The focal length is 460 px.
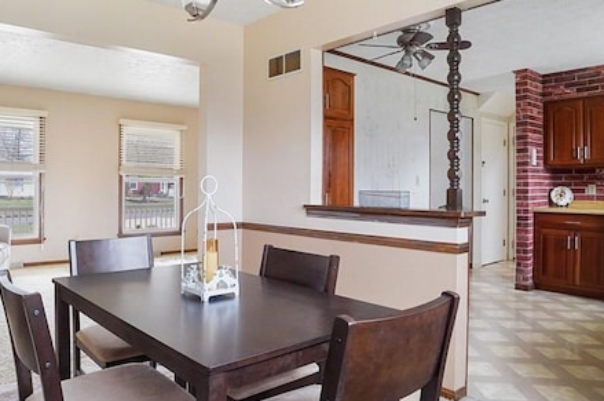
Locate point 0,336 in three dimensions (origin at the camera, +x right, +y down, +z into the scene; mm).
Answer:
(-2283, 1036, 3284)

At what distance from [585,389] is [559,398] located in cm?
25

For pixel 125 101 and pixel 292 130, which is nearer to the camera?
pixel 292 130

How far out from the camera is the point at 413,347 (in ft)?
3.70

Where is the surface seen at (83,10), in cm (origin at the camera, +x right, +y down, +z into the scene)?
(-150, -131, 295)

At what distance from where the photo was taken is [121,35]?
313 centimetres

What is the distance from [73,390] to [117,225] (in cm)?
574

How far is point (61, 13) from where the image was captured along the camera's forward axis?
2847mm

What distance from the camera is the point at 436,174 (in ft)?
19.9

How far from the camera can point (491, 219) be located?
7023mm

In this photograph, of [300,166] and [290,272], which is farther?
[300,166]

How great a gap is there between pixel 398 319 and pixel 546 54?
4588 millimetres

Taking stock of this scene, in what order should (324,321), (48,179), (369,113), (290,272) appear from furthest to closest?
(48,179)
(369,113)
(290,272)
(324,321)

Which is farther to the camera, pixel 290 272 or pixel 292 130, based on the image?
pixel 292 130

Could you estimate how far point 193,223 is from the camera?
25.4ft

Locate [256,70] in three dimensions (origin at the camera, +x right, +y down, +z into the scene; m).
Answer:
(-0.39, -1.09, 3.78)

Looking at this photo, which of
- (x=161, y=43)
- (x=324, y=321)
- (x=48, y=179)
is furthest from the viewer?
(x=48, y=179)

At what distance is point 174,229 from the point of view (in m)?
7.44

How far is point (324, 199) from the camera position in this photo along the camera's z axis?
13.0 feet

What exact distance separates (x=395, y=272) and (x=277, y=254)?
0.97 m

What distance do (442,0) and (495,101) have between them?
15.3 feet

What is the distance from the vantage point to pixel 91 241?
2305 millimetres

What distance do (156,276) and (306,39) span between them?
2.12 metres
